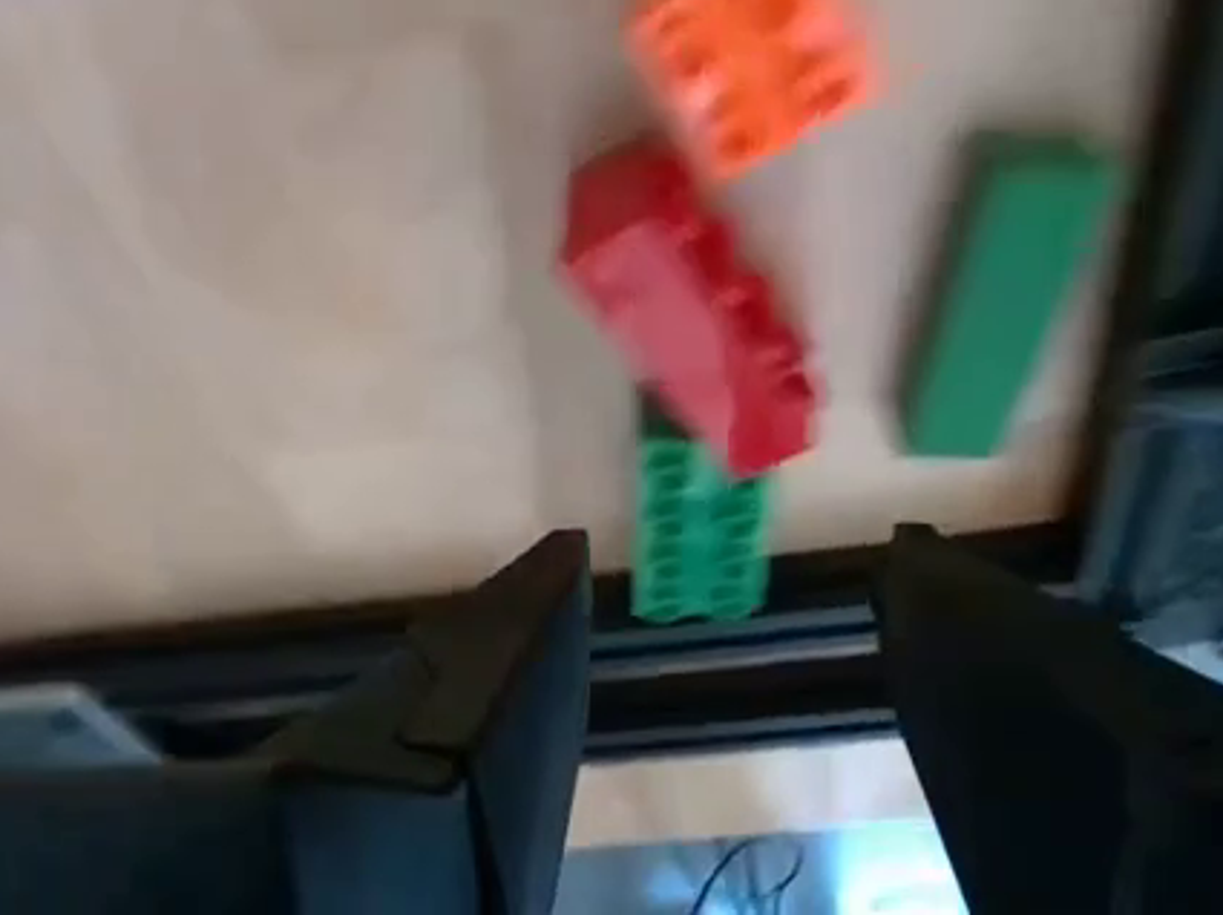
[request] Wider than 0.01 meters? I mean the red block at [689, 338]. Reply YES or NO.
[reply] YES
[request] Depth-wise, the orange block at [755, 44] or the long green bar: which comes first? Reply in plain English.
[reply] The orange block, I think.
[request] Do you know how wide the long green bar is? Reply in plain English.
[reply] Around 0.026 meters, I'd say.
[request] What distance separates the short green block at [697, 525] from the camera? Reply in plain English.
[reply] Around 0.224 meters.
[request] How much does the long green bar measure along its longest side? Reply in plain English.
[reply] 0.074 meters end to end.
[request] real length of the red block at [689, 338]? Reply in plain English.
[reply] It's about 0.072 meters long.
